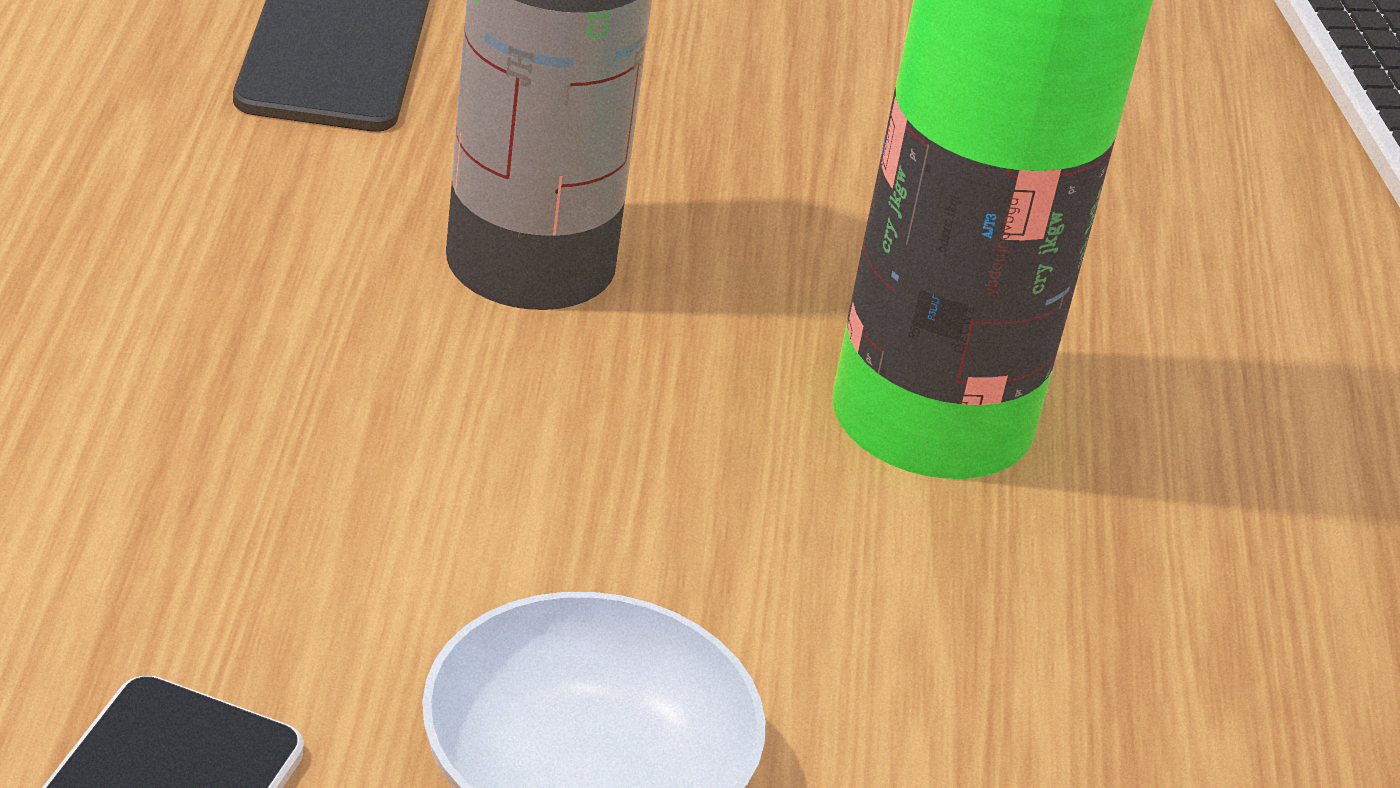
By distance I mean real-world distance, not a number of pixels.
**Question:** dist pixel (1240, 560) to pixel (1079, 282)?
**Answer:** 188 mm.

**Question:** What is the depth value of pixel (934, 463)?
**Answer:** 1085 mm.

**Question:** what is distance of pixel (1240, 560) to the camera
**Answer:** 1074 mm.

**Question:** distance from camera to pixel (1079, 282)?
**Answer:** 1212 mm.

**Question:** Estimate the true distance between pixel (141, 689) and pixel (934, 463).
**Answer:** 341 mm.

